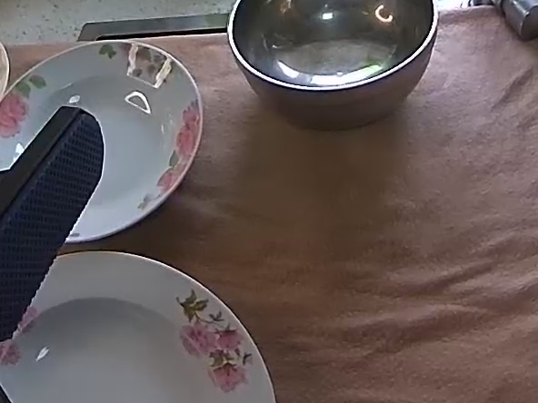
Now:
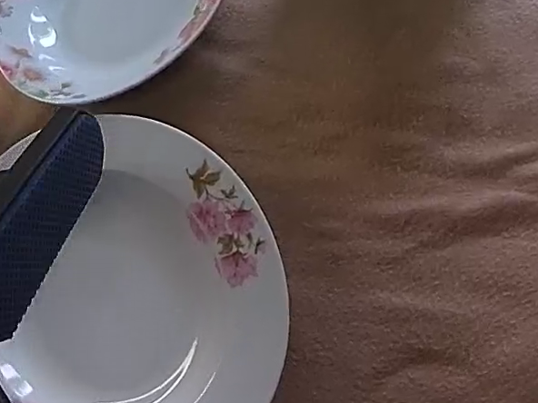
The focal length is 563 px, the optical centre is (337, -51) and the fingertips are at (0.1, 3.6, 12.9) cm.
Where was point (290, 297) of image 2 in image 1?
[276, 399]
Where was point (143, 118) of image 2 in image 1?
[133, 255]
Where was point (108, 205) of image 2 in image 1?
[106, 326]
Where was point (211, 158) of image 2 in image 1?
[198, 288]
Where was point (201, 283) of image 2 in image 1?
[195, 391]
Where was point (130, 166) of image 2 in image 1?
[124, 295]
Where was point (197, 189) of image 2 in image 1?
[188, 314]
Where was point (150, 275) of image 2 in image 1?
[149, 386]
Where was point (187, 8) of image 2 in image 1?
[163, 159]
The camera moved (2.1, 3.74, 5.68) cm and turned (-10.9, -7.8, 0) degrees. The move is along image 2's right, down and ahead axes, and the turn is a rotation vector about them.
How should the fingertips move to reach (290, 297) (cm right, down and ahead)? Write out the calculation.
Same point in image 1: (276, 399)
Lens distortion: too large to triangulate
Depth ~ 22.1 cm
Right of the camera ~ -2.2 cm
Down from the camera ~ 15.9 cm
From the fingertips = (right, down, depth) - fingertips = (-2.2, 15.9, 22.1) - (0.1, 3.6, 12.9) = (-2.3, 12.3, 9.2) cm
Between the fingers? no
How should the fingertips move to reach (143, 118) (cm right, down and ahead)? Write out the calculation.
Same point in image 1: (133, 255)
Lens distortion: too large to triangulate
Depth ~ 27.0 cm
Right of the camera ~ -10.1 cm
Down from the camera ~ 8.7 cm
From the fingertips = (right, down, depth) - fingertips = (-10.1, 8.7, 27.0) - (0.1, 3.6, 12.9) = (-10.2, 5.1, 14.1) cm
Between the fingers? no
